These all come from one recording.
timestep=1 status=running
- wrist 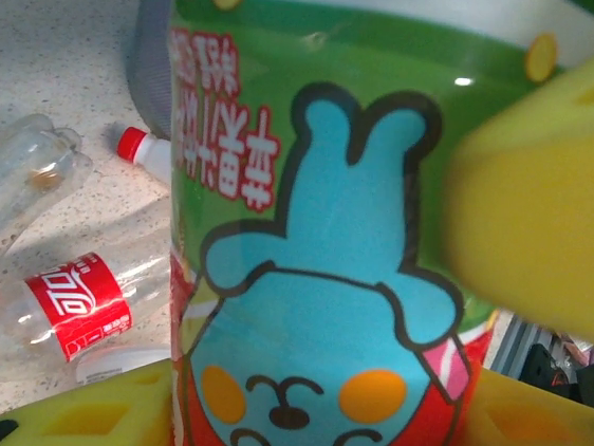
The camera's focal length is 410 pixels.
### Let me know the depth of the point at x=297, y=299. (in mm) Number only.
53

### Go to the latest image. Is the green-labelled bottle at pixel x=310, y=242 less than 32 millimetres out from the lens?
no

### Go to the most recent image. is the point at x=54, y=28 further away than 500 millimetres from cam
no

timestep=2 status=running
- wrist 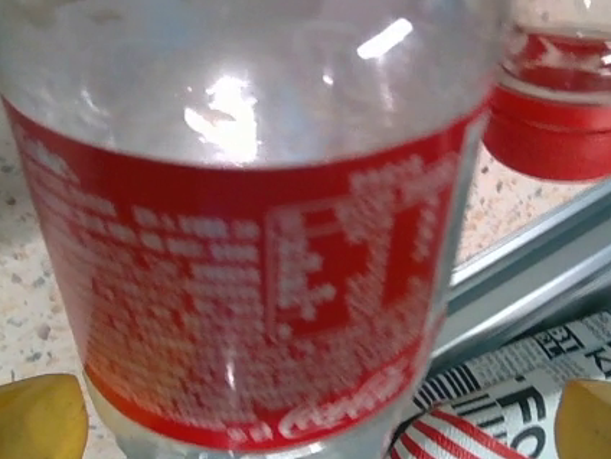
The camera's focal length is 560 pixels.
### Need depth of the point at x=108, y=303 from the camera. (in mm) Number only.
64

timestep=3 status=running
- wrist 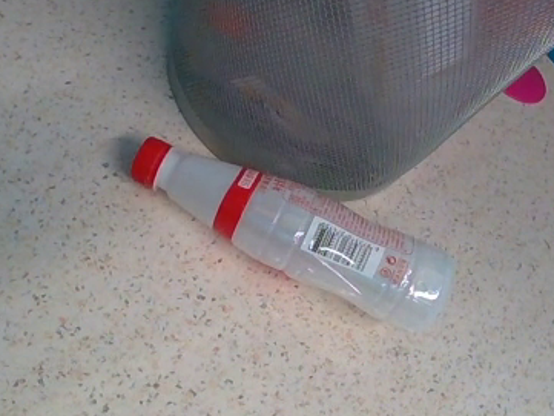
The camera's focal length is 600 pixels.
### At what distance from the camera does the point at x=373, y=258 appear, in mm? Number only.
352

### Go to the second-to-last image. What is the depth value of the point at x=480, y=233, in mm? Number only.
170

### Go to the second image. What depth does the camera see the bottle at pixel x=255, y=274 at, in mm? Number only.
58

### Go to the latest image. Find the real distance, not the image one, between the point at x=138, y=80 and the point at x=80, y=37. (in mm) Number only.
54

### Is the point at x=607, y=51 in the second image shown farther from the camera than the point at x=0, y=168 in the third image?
no

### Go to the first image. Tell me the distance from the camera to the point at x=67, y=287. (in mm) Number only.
255

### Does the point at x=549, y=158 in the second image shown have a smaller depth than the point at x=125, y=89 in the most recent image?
yes

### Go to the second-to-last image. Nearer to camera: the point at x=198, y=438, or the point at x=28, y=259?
point at x=198, y=438

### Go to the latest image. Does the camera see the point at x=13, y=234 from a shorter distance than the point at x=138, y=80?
yes

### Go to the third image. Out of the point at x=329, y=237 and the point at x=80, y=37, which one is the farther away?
point at x=80, y=37

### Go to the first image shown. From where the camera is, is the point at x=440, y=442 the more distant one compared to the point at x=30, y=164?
no

